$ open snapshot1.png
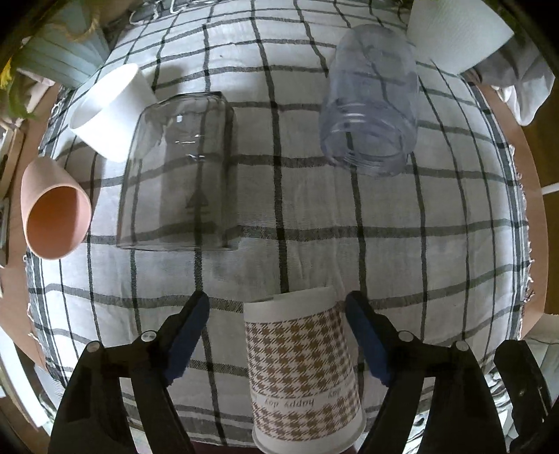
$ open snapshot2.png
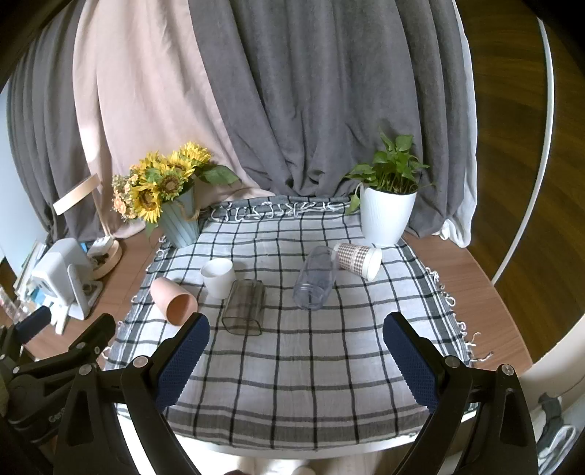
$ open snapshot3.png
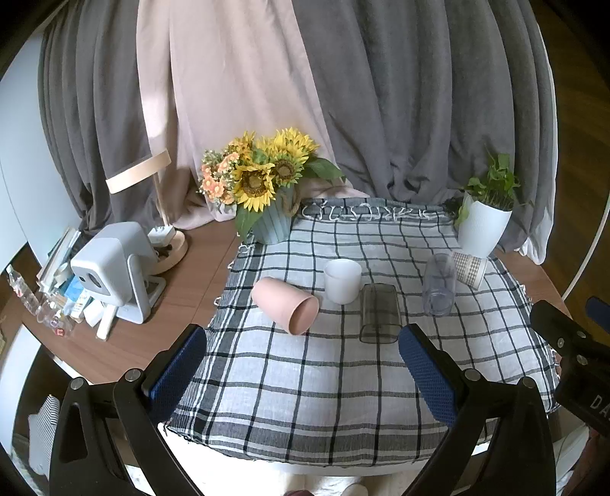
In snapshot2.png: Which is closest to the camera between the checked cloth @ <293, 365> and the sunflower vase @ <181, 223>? the checked cloth
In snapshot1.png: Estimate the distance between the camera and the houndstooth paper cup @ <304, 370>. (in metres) I'd say 0.083 meters.
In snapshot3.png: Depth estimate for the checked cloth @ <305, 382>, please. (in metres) Its depth is about 0.320 meters.
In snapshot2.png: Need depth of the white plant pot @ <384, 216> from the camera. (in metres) Approximately 0.487 meters.
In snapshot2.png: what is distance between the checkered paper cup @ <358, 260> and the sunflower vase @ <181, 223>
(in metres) They're about 0.453 meters apart.
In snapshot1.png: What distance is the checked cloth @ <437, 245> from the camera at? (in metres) Approximately 0.143 meters.
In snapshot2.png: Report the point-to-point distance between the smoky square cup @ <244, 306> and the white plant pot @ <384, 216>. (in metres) About 0.360 meters apart.
